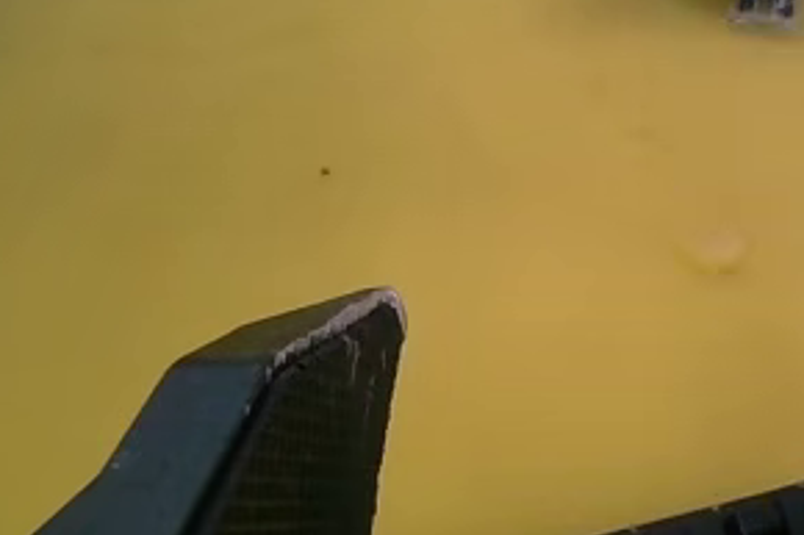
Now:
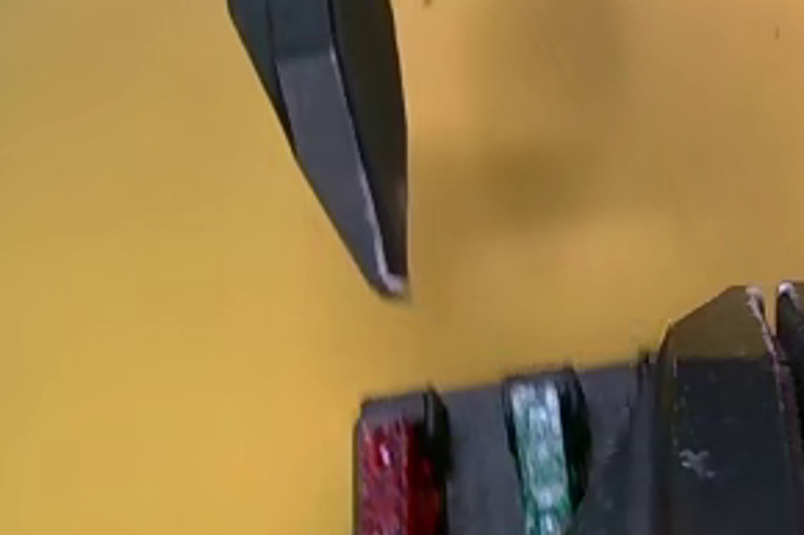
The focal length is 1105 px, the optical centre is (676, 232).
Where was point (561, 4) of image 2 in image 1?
[447, 189]
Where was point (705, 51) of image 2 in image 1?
[566, 252]
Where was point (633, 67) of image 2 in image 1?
[503, 260]
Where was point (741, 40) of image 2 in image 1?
[598, 245]
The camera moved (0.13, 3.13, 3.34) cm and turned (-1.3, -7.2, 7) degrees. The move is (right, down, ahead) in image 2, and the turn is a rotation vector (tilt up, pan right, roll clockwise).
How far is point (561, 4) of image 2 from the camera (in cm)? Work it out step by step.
Same point in image 1: (447, 189)
Lens distortion: small
Without the rotation = (447, 189) rotated by (1.3, 7.2, -7) degrees = (583, 184)
Parallax in y = 184 − 4 = 180 px
Pixels from centre = 184 − 232 = -48 px
Depth = (focal length × move down − pixels from centre × move ahead) ÷ parallax = (1105 × 3.13 − (-48) × 3.34) ÷ 180 = (3458.65 − (-160.32)) ÷ 180 = 3618.97 ÷ 180 = 20.1 cm
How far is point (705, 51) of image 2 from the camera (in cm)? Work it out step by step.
Same point in image 1: (566, 252)
Lens distortion: small
Without the rotation = (566, 252) rotated by (1.3, 7.2, -7) degrees = (707, 232)
Parallax in y = 232 − 51 = 181 px
Pixels from centre = 232 − 232 = 0 px
Depth = (focal length × move down − pixels from centre × move ahead) ÷ parallax = (1105 × 3.13 − 0 × 3.34) ÷ 181 = (3458.65 − 0) ÷ 181 = 3458.65 ÷ 181 = 19.1 cm
